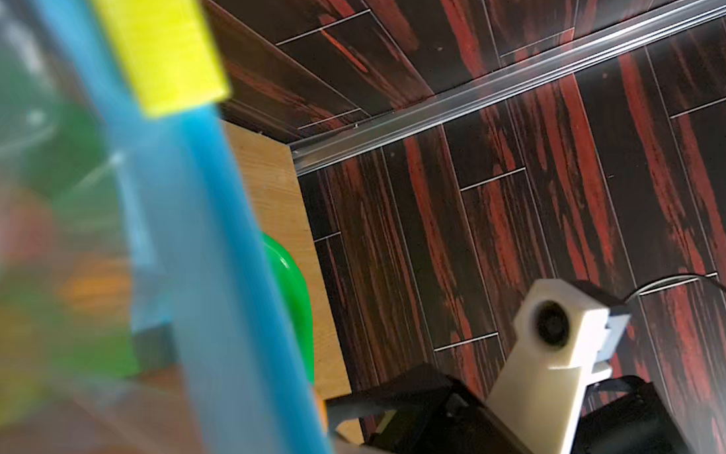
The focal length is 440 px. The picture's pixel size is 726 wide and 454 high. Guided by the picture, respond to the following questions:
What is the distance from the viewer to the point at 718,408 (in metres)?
0.549

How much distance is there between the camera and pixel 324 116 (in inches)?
28.66

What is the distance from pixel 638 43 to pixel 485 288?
0.425m

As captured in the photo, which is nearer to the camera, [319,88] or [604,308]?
[604,308]

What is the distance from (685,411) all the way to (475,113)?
53.9cm

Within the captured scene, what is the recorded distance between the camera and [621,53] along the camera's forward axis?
0.633m

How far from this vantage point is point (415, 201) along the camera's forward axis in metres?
0.754

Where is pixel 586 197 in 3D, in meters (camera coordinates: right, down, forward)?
(0.351, -0.043, 0.644)

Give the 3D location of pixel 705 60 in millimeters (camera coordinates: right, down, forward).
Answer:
(505, -232, 584)

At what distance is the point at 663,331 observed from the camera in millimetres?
585

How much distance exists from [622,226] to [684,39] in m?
0.275

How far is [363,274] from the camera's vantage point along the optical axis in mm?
786

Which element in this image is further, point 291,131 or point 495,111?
point 291,131

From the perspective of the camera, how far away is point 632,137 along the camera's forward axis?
0.621 meters

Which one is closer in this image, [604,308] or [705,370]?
[604,308]

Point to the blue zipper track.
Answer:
[223, 262]

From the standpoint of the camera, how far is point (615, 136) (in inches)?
24.86

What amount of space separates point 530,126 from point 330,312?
0.438m
